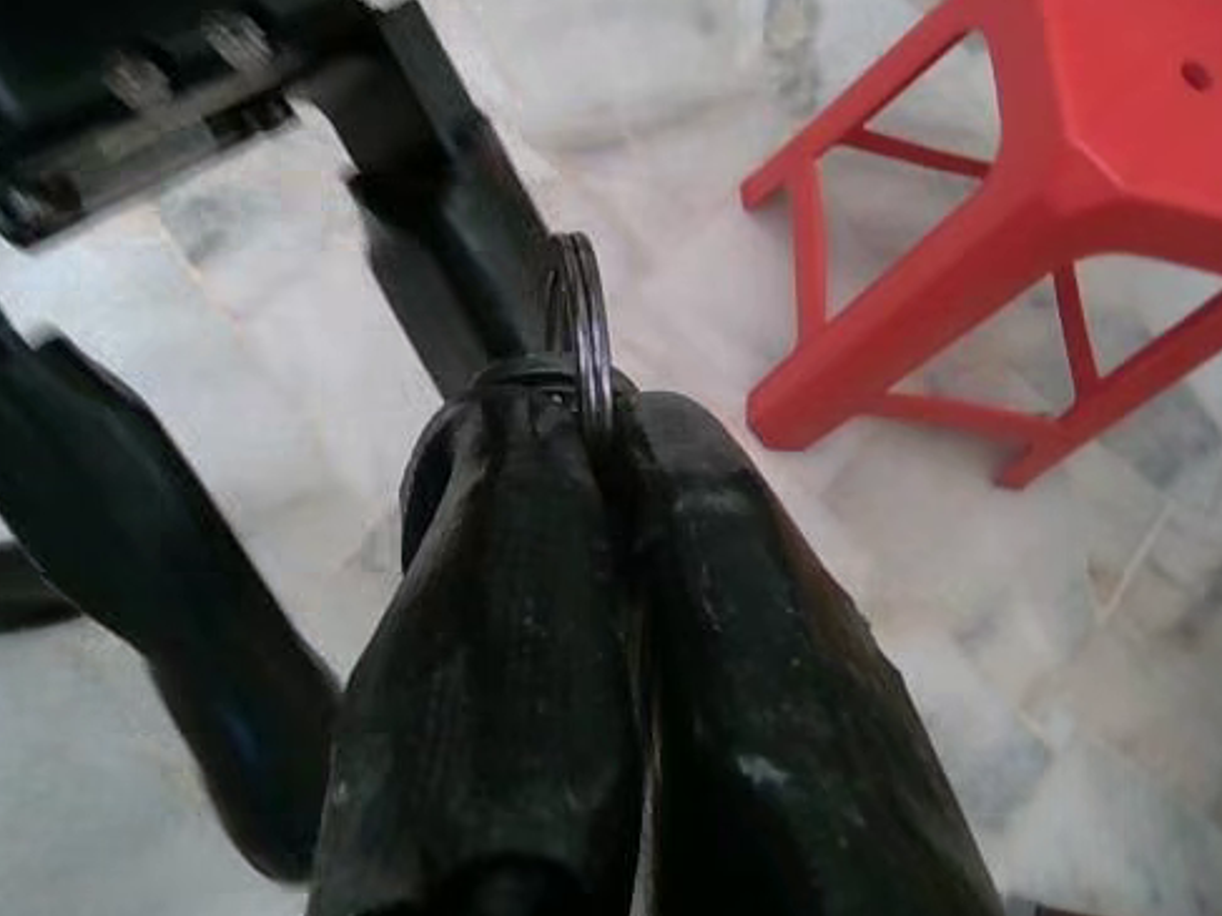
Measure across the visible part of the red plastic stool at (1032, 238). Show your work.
Real size ≈ 38.5 cm
Edge pixels: (899, 42), (1144, 401)
Size in pixels = √((1144 − 899)² + (401 − 42)²) = 435 px
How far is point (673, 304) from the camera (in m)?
1.034
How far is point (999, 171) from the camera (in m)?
0.734
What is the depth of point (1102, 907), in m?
0.892
